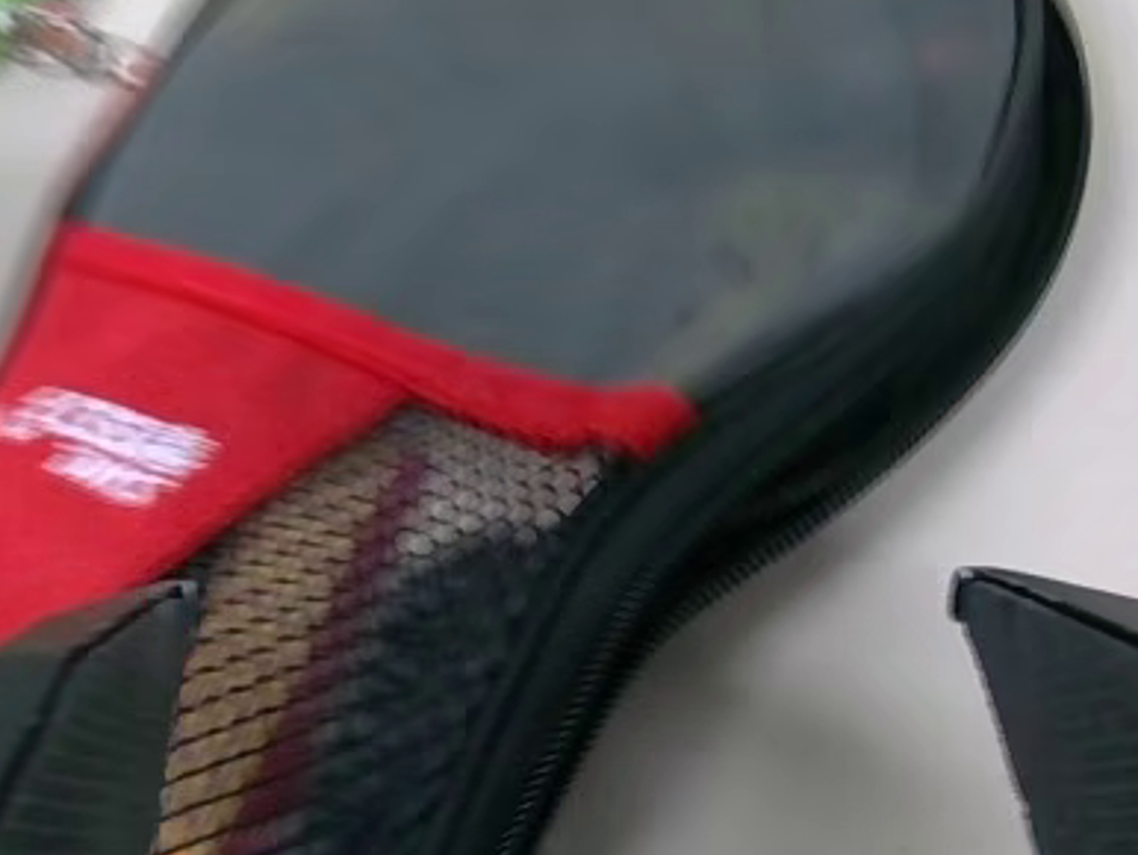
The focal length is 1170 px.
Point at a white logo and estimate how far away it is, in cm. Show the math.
Location: (122, 455)
Edges: (86, 487), (111, 405)
Apparent span = √((111 − 86)² + (487 − 405)²) = 86 px
True span ≈ 1.4 cm
Depth = focal length × true span / apparent span = 1170 × 1.4 / 86 = 19.0 cm
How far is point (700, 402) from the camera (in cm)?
15.6
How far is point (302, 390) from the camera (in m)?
0.171
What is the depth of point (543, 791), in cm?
14.3
